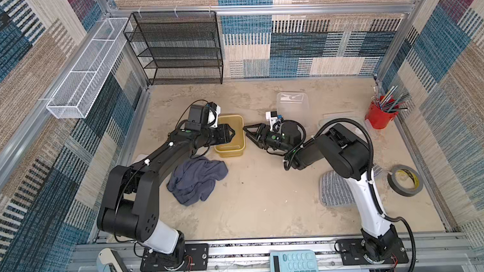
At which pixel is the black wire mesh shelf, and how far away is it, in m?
(172, 47), 1.114 m
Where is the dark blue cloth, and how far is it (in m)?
(193, 177), 0.865 m
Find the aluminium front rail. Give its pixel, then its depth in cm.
(249, 256), 76.8 cm
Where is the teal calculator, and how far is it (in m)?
(289, 268), 0.710 m
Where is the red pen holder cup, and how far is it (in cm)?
(378, 118), 101.1 cm
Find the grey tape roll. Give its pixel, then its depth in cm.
(392, 183), 86.9 cm
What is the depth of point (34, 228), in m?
0.63
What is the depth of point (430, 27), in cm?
90.4
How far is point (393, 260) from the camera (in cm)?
73.8
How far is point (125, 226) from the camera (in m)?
0.44
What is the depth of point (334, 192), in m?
0.87
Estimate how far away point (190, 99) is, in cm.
116.2
